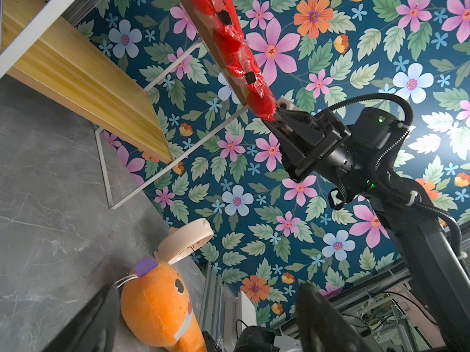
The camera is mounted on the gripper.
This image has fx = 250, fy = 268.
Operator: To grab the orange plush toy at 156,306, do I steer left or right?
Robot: The orange plush toy at 156,306? left.
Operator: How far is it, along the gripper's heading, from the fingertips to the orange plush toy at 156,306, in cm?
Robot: 16 cm along the approach axis.
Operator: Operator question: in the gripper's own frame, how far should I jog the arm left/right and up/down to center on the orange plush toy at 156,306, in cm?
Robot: Move 7 cm left and 24 cm down.
